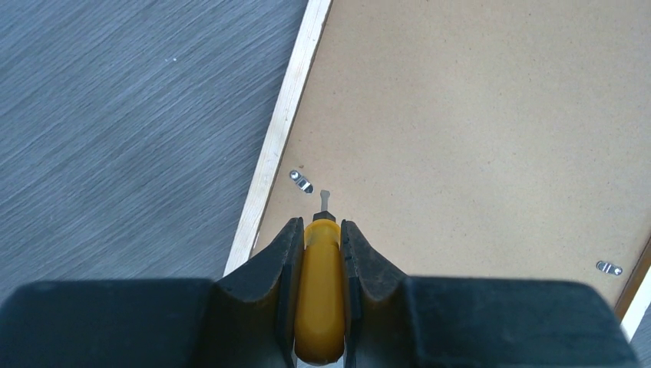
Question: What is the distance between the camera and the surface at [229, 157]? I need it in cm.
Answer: About 26.3cm from the camera.

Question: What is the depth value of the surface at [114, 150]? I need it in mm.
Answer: 260mm.

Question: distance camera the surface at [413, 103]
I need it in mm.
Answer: About 249mm from the camera.

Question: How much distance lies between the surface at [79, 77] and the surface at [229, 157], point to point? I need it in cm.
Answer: Straight line: 12.8cm.

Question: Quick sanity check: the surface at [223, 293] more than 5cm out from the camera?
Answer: no

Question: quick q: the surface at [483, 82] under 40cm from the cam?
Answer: yes

